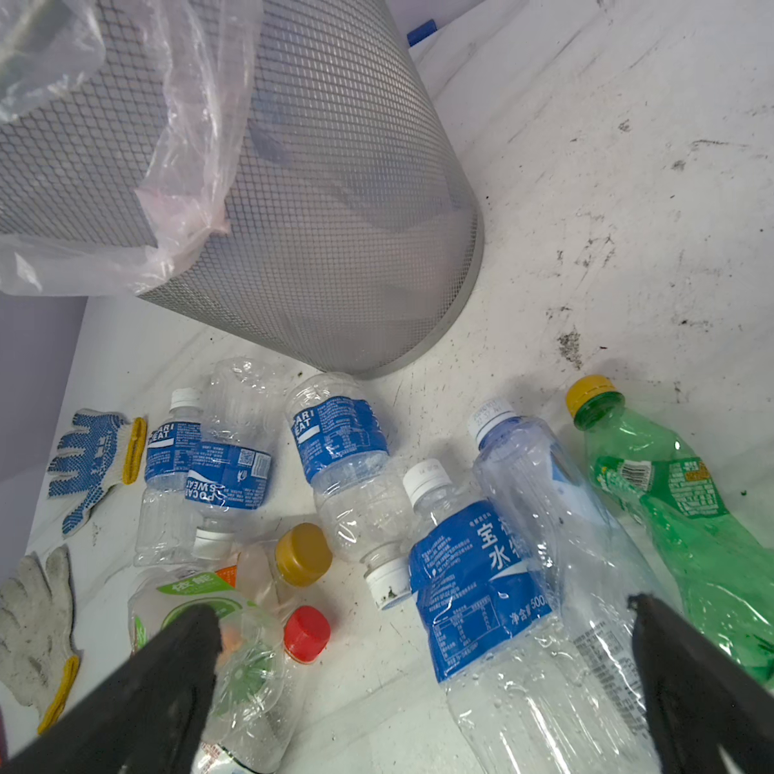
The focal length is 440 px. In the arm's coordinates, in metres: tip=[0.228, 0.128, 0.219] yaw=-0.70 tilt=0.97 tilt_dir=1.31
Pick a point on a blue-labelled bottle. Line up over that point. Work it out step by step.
Blue-labelled bottle: at (477, 590)
Spot straight below the gripper: (575, 585)
Gap right in the picture ≈ -0.056 m
Gap up in the picture ≈ -0.004 m
Picture right, in the arm's axes = (cos(yaw), sin(yaw)) = (cos(-0.70), sin(-0.70)) = (0.765, -0.644)
Picture up, in the arm's axes = (-sin(yaw), cos(yaw)) = (0.644, 0.765)
Move = gap right · picture right + gap up · picture up = -0.056 · (0.765, -0.644) + (-0.004) · (0.644, 0.765) = (-0.045, 0.033) m
Goal = tip + move = (0.228, 0.128) + (-0.045, 0.033) = (0.183, 0.161) m
Distance to move = √((-0.045)² + 0.033²) = 0.056 m
Lined up before moving (within 0.02 m)? 0.056 ≥ 0.02, so no
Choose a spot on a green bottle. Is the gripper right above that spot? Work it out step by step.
Green bottle: at (699, 536)
Spot straight below the gripper: (575, 585)
Gap right in the picture ≈ 0.056 m
Gap up in the picture ≈ 0.020 m
Picture right, in the arm's axes = (cos(yaw), sin(yaw)) = (cos(-0.70), sin(-0.70)) = (0.765, -0.644)
Picture up, in the arm's axes = (-sin(yaw), cos(yaw)) = (0.644, 0.765)
Move = gap right · picture right + gap up · picture up = 0.056 · (0.765, -0.644) + 0.020 · (0.644, 0.765) = (0.056, -0.021) m
Goal = tip + move = (0.228, 0.128) + (0.056, -0.021) = (0.284, 0.107) m
Distance to move = √(0.056² + (-0.021)²) = 0.060 m
Lined up (within 0.02 m)? 0.060 ≥ 0.02, so no
